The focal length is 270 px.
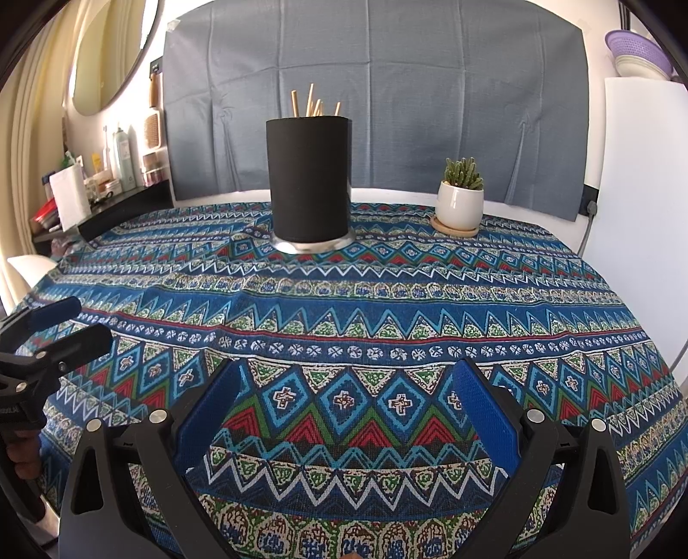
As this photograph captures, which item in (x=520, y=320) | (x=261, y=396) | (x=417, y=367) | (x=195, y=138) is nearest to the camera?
(x=261, y=396)

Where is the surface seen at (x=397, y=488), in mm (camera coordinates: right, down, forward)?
(27, 101, 102)

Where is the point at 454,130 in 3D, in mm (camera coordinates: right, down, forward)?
(247, -345, 477)

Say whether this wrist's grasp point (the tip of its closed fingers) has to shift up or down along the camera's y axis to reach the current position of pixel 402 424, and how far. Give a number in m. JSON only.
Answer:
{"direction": "down", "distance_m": 0.043}

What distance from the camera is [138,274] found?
0.914 feet

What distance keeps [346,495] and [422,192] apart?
599 millimetres

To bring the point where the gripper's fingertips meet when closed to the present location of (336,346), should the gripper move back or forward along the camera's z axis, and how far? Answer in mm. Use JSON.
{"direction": "forward", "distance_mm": 62}

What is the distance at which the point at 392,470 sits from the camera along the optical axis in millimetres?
111

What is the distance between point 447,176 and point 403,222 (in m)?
0.107

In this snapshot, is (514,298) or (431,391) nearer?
(431,391)

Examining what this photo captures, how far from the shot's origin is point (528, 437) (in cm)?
5.5

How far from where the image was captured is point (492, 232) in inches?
15.74

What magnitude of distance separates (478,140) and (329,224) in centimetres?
44.2

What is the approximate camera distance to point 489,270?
0.288 m

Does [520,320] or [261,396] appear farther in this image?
[520,320]

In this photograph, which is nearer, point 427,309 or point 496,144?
point 427,309

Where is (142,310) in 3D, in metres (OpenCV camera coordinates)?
(-0.211, 0.025, 0.220)

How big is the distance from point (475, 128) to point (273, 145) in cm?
46.4

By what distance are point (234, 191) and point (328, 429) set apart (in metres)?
0.660

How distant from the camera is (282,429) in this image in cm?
13.3

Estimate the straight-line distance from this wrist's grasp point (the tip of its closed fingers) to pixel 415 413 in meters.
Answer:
0.059

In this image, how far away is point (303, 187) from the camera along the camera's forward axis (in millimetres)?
285

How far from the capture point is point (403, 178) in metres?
0.560

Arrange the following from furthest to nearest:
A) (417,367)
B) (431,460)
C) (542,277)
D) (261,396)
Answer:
(542,277)
(417,367)
(261,396)
(431,460)

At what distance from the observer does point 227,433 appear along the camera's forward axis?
4.97 inches

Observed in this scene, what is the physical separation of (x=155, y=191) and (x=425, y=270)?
75.0 centimetres

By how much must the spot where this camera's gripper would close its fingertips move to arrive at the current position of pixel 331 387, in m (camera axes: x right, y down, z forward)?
(-0.009, 0.028, 0.030)
